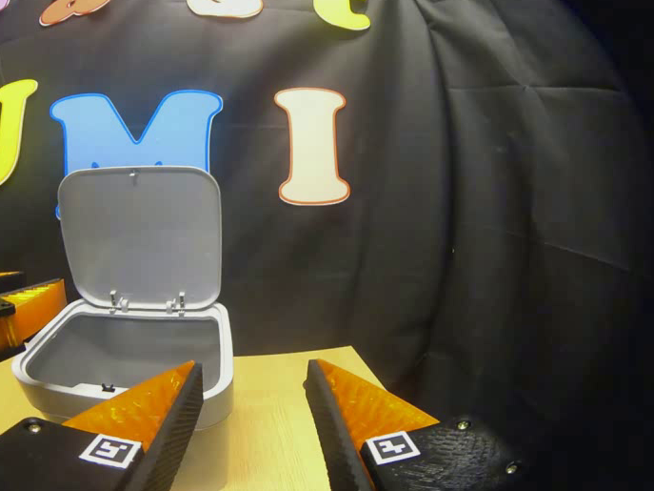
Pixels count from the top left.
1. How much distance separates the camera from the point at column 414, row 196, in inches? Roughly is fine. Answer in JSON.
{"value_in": 28}
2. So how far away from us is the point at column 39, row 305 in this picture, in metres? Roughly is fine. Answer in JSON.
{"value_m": 0.15}
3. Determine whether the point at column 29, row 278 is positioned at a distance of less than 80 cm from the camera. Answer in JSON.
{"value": true}
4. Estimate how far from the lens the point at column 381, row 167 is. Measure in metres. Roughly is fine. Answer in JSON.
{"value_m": 0.66}
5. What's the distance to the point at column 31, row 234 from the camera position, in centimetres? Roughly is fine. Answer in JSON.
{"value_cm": 37}
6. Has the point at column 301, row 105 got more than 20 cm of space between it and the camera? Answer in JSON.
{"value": true}
